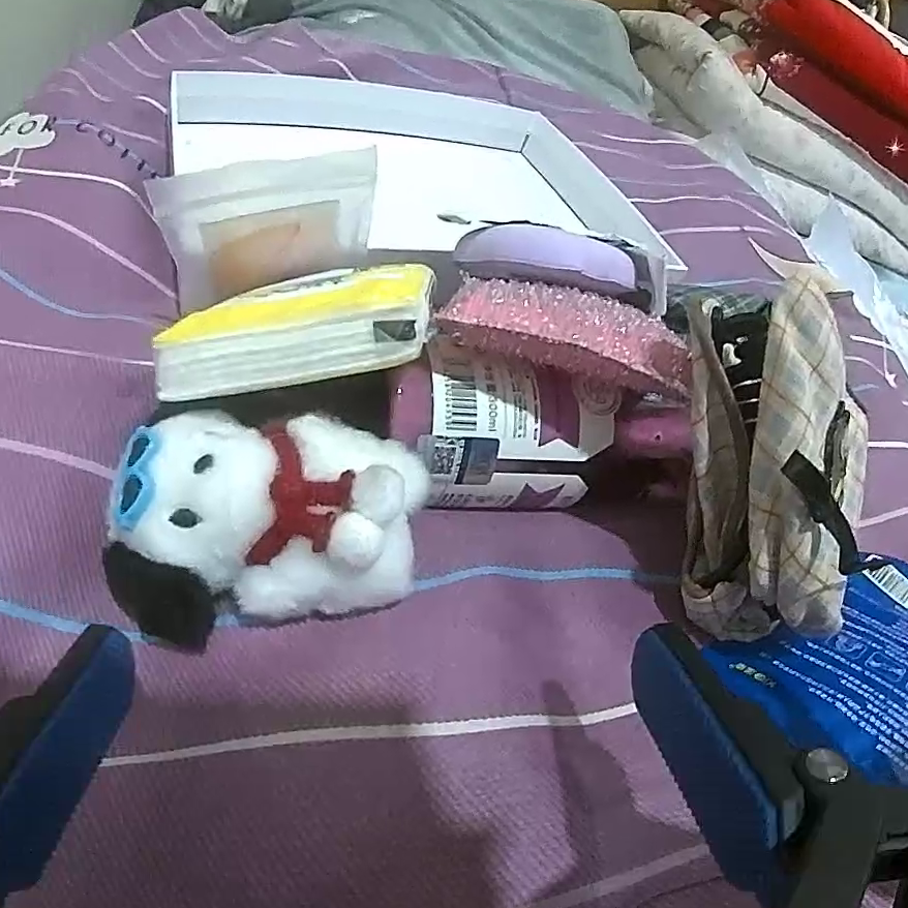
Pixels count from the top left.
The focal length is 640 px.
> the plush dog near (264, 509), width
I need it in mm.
45 mm
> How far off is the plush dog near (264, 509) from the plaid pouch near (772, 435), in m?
0.114 m
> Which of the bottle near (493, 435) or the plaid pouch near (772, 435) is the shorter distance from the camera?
the plaid pouch
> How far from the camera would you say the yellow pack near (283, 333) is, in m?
0.143 m
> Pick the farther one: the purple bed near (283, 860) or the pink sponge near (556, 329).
the pink sponge
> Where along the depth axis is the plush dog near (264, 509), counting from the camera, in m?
0.135 m
